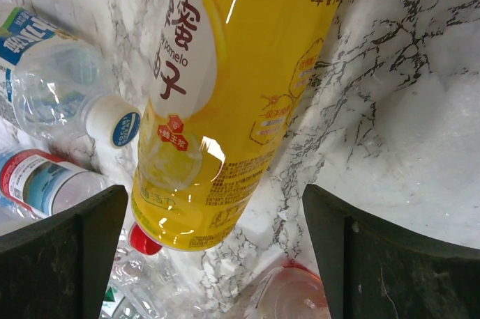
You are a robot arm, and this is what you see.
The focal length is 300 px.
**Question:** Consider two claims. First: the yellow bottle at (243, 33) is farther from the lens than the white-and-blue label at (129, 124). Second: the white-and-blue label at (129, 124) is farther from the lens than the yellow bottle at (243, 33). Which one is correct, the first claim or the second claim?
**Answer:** the second claim

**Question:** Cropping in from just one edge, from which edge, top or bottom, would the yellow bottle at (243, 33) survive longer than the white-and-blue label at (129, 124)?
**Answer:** bottom

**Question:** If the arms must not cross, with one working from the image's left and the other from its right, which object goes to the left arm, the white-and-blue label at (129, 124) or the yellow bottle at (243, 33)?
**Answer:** the white-and-blue label

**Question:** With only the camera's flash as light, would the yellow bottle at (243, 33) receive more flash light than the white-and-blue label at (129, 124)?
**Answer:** yes

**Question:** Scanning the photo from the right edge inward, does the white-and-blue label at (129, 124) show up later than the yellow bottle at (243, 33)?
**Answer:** yes

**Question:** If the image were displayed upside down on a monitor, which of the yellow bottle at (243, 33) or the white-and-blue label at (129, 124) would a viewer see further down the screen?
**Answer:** the yellow bottle

